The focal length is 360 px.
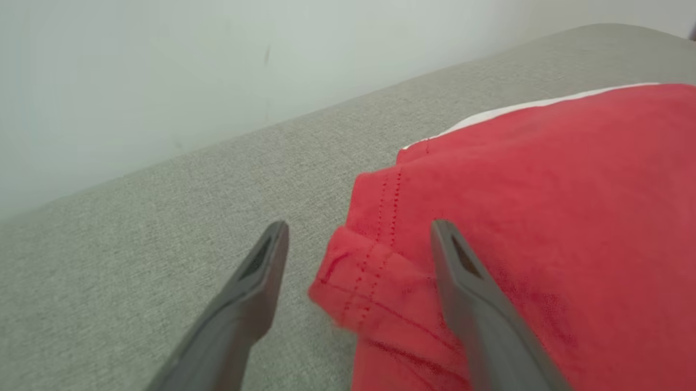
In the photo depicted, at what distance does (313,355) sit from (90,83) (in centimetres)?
35.0

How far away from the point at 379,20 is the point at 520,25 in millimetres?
277

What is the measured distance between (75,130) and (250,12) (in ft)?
0.685

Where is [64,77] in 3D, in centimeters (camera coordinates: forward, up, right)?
(31.9, 10.6, -25.6)

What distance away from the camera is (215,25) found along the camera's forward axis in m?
0.361

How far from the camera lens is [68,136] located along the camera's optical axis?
344 millimetres

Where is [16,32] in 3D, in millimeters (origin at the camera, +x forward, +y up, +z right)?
(286, 134, -271)

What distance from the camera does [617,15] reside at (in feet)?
2.207

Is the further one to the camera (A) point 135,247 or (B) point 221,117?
(B) point 221,117

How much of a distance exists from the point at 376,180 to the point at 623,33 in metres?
0.490

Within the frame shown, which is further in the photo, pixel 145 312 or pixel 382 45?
pixel 382 45

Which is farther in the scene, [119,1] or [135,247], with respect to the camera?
[119,1]

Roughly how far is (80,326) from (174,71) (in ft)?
0.982

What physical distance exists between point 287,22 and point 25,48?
0.778 feet

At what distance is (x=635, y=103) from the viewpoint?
0.524 ft

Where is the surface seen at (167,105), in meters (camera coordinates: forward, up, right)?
(0.376, 0.094, -0.190)

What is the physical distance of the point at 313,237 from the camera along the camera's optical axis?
0.165 metres

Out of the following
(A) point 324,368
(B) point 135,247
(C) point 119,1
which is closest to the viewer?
(A) point 324,368

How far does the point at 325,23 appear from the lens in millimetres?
417

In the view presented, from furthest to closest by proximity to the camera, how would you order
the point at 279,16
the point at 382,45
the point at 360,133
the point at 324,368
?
the point at 382,45
the point at 279,16
the point at 360,133
the point at 324,368

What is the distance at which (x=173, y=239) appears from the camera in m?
0.167

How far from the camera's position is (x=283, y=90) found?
434 millimetres

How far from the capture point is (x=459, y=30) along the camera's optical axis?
51.9cm
